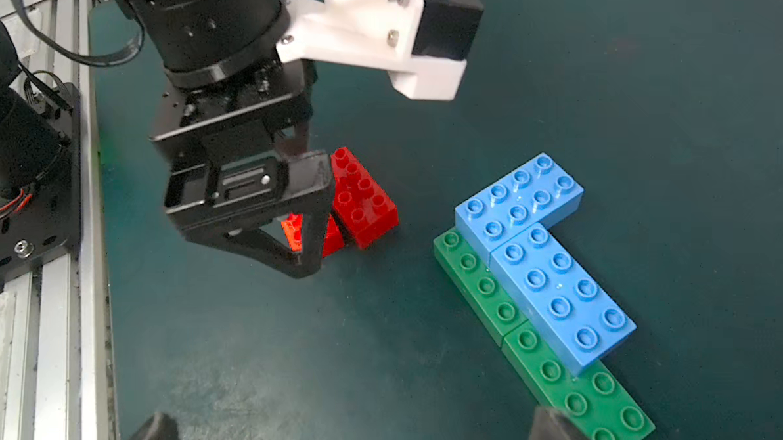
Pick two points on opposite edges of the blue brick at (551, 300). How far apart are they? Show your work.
True size ≈ 3.6 cm
Endpoints: (528, 319), (586, 273)
Size in the image = √((586 - 528)² + (319 - 273)²) = 74 px
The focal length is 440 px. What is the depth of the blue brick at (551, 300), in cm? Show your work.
Depth = focal length × true size / size in the image = 440 × 3.6 / 74 = 21.4 cm
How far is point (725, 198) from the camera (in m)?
0.278
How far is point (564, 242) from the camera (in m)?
0.279
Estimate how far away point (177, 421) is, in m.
0.257
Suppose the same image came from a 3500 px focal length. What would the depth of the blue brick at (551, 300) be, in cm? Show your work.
Depth = focal length × true size / size in the image = 3500 × 3.6 / 74 = 170.3 cm
